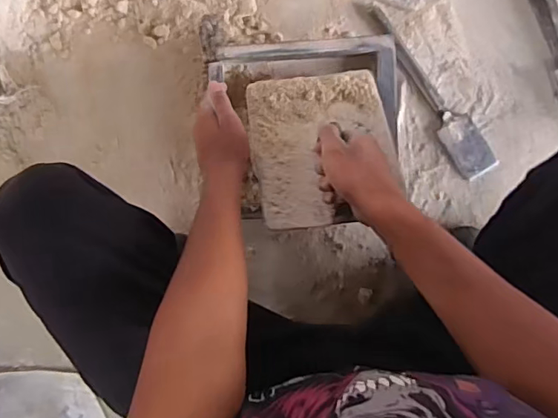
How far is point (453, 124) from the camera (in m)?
0.784
